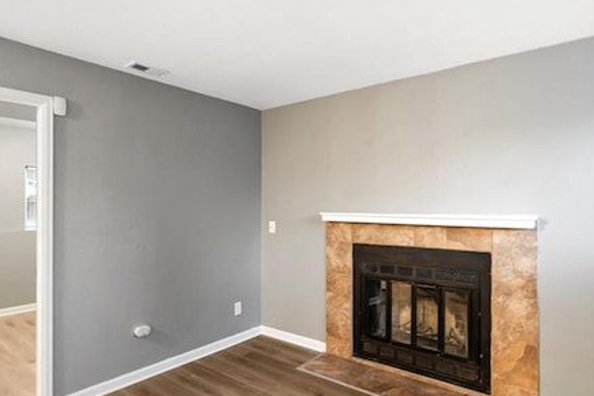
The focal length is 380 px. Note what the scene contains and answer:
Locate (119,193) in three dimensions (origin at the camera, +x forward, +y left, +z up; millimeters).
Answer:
(2865, 1407, 36)

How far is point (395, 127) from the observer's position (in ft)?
11.3

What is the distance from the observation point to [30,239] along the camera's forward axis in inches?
191

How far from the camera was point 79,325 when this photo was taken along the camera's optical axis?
8.36ft

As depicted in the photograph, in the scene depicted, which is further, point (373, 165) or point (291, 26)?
point (373, 165)

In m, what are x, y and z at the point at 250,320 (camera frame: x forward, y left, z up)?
(4.06, 0.52, -1.35)

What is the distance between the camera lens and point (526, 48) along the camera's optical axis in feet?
9.45

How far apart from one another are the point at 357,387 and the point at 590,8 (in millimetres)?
2814

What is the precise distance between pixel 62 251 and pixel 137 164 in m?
0.90

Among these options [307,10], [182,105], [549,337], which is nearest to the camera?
[307,10]

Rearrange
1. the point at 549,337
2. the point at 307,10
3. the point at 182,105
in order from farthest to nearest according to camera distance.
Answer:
the point at 182,105, the point at 549,337, the point at 307,10

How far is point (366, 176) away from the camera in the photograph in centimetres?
359

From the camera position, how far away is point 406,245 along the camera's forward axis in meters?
3.31

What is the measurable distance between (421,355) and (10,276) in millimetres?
5032

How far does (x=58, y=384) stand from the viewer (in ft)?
7.87

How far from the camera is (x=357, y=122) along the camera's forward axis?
3.65 metres

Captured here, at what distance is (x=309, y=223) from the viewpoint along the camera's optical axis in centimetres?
391

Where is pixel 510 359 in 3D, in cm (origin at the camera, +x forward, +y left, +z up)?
(284, -149, -116)

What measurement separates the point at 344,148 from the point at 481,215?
4.27 ft

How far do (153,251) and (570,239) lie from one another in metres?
3.02

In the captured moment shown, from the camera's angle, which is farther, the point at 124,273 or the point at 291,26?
the point at 124,273

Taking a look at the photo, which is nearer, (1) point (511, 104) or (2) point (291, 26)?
(2) point (291, 26)

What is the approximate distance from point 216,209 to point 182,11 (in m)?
1.98
